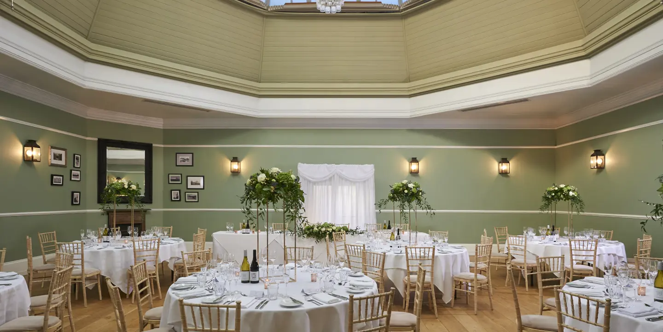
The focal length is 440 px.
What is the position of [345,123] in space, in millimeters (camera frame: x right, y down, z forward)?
(349, -1093, 11367)

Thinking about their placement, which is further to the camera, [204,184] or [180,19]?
[204,184]

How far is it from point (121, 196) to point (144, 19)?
415 centimetres

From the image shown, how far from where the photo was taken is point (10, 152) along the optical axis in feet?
25.9

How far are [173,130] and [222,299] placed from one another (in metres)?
8.62

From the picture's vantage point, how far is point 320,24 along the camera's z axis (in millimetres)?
9852

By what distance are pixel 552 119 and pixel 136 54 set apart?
388 inches

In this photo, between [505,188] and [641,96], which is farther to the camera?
[505,188]

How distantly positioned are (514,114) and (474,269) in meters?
5.39

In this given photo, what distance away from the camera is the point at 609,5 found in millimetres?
7211

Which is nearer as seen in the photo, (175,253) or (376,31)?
(175,253)

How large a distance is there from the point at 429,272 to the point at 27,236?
23.5ft

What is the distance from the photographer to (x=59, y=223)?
9.09 meters

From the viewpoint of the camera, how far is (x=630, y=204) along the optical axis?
853 centimetres

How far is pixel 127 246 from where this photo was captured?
24.4 ft

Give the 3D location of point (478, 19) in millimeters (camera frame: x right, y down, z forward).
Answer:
(2961, -2951, 8914)

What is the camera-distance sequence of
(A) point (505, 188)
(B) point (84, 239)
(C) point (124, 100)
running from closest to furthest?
(B) point (84, 239) → (C) point (124, 100) → (A) point (505, 188)

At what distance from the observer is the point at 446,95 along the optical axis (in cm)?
1031

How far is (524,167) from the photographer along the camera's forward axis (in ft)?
37.2

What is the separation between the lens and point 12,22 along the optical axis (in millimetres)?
6539

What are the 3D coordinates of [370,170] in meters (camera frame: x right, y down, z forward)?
(0.98, 0.11, 11.17)

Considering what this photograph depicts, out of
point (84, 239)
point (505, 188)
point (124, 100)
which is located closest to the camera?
point (84, 239)

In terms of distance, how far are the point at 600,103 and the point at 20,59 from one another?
10.6m
